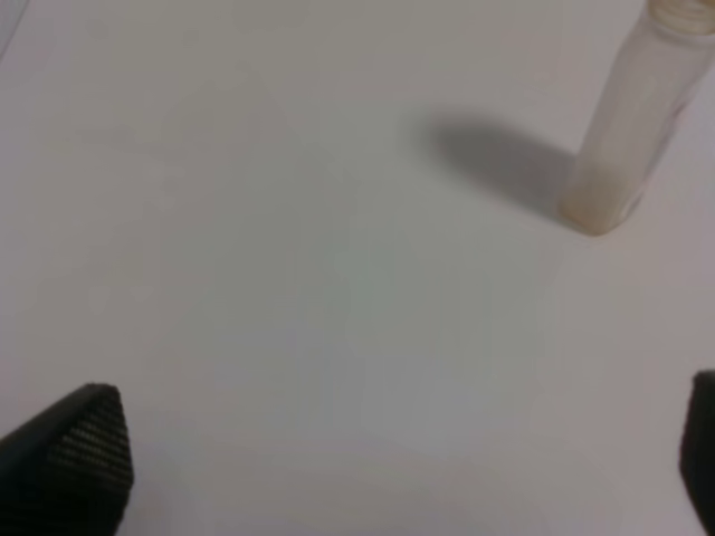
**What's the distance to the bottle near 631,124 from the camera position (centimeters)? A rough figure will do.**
34

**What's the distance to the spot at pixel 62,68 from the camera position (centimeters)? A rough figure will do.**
49

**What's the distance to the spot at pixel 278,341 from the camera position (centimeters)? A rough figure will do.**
34

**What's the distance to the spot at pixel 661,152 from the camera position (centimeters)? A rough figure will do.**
36

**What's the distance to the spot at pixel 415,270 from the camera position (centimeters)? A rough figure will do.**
37

